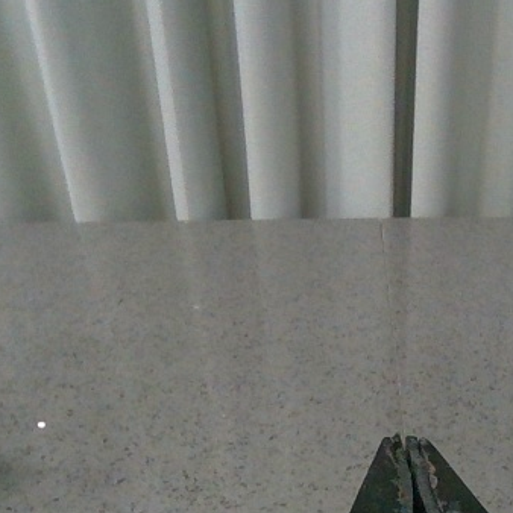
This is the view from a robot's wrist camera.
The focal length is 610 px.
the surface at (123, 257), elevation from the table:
0.0in.
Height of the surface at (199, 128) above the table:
3.6in.
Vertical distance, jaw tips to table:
6.5in.
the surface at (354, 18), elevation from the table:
7.6in.
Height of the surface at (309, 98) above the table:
4.6in.
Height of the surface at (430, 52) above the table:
6.5in.
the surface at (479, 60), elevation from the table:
6.1in.
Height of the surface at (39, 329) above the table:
0.0in.
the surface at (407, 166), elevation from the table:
1.9in.
